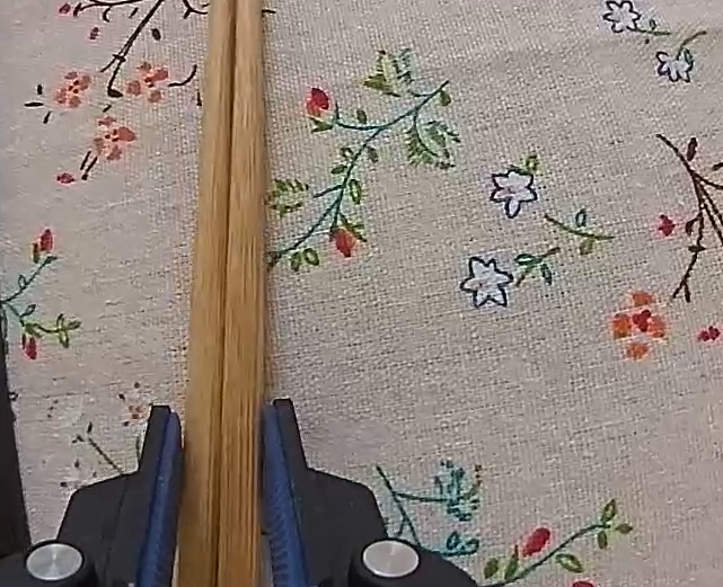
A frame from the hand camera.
pixel (x=164, y=100) z distance from camera:
14.3 centimetres.
deeper object, pixel (x=698, y=581) vs pixel (x=516, y=17):
Pixel (x=516, y=17).
pixel (x=382, y=160) depth (from camera):
13.3 centimetres.
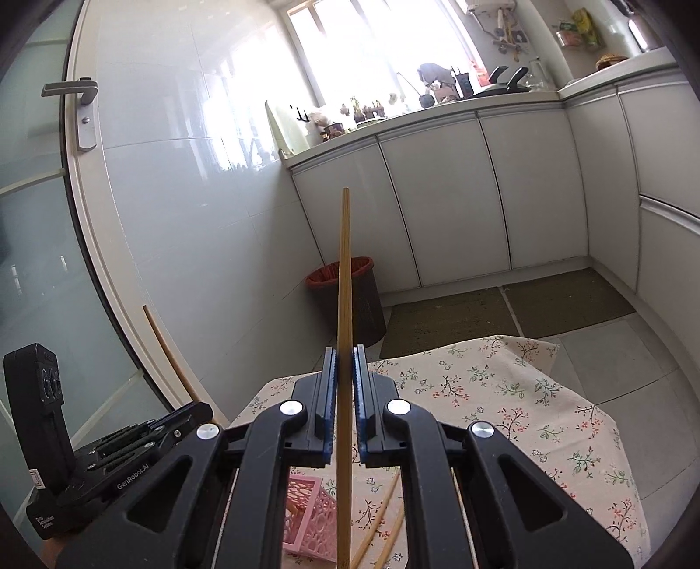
pixel (x=147, y=301) z distance from camera:
36.2 centimetres.
deeper object, pixel (x=322, y=503) vs pixel (x=290, y=427):
Pixel (x=322, y=503).
pixel (x=292, y=177) depth (from camera):
107.4 centimetres.
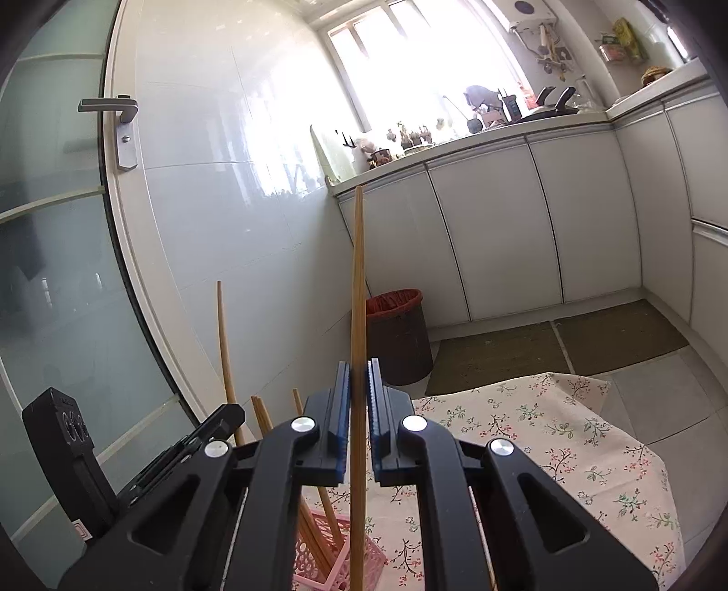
pixel (x=477, y=94) z distance from camera:
95.4 centimetres.
deeper object, pixel (x=331, y=171) vs pixel (x=257, y=90):
Pixel (x=331, y=171).
pixel (x=235, y=480) depth (from camera):
6.2 centimetres.
